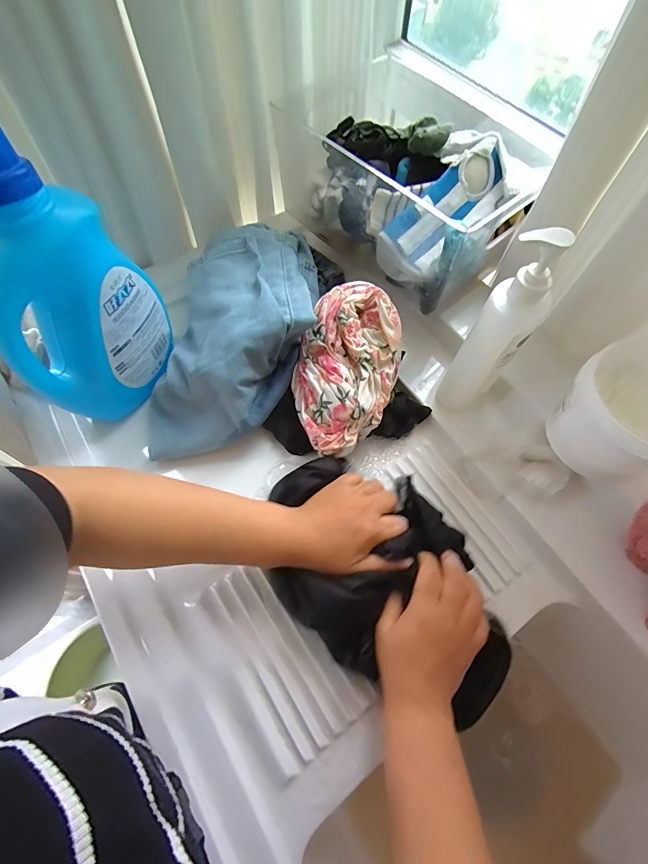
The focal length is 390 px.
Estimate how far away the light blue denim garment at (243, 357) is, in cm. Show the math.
Endpoints: (264, 224), (197, 455)
Real size ≈ 30.1 cm
Size in pixels = √((264 - 197)² + (455 - 224)²) = 241 px
Depth = focal length × real size / size in pixels = 390 × 30.1 / 241 = 48.7 cm
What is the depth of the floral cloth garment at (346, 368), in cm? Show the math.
Endpoints: (367, 281), (321, 455)
Real size ≈ 21.0 cm
Size in pixels = √((367 - 321)² + (455 - 281)²) = 180 px
Depth = focal length × real size / size in pixels = 390 × 21.0 / 180 = 45.5 cm
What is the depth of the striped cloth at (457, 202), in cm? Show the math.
Endpoints: (381, 269), (504, 149)
Real size ≈ 22.0 cm
Size in pixels = √((504 - 381)² + (269 - 149)²) = 172 px
Depth = focal length × real size / size in pixels = 390 × 22.0 / 172 = 49.9 cm
